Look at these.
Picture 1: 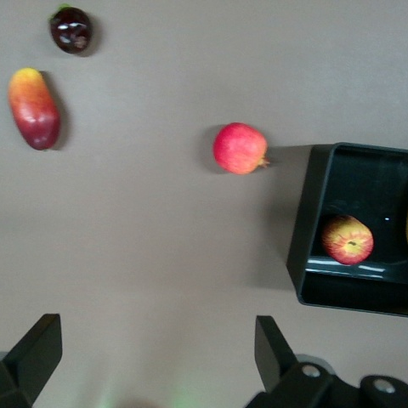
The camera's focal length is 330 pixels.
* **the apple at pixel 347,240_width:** 3.0 inches
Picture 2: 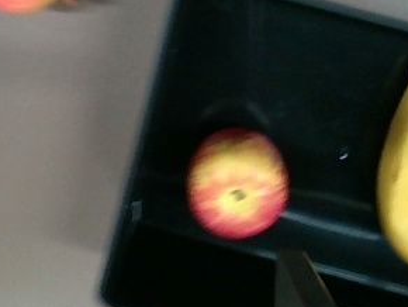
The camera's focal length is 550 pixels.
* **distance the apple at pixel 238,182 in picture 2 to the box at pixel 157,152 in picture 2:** 3.7 inches
